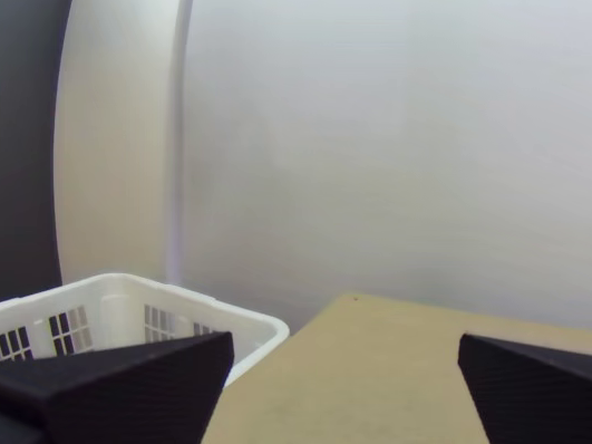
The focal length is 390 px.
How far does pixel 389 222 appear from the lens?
63.1 cm

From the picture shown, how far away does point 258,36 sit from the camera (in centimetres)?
68.7

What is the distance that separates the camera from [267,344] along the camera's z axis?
43.9 centimetres

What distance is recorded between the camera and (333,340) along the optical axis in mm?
440

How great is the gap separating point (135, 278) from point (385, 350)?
18.57 inches

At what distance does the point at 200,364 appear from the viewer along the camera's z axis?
0.283 feet

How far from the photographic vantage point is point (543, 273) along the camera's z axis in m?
0.522

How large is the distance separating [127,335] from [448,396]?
56.9 cm

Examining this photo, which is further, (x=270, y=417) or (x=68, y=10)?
(x=68, y=10)

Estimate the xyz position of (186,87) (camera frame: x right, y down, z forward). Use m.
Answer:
(-0.241, -0.290, 0.777)

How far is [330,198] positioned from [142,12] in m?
0.658

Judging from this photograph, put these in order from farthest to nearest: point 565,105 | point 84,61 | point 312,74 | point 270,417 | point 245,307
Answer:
point 84,61 > point 245,307 > point 312,74 > point 565,105 > point 270,417

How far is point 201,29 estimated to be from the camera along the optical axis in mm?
743

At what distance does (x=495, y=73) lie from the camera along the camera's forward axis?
1.703 feet

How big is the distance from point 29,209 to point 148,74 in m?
0.585

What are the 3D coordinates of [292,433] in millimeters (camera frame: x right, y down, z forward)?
(-7, 167, 274)

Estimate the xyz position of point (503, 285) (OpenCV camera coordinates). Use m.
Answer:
(0.336, 0.101, 0.555)

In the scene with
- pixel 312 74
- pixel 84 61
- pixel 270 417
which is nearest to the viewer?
pixel 270 417

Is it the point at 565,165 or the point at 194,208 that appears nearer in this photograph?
the point at 565,165

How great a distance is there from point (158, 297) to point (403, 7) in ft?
2.103

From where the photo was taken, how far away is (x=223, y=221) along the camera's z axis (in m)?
0.777

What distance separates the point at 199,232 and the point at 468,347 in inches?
29.99

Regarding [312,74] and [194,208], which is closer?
[312,74]
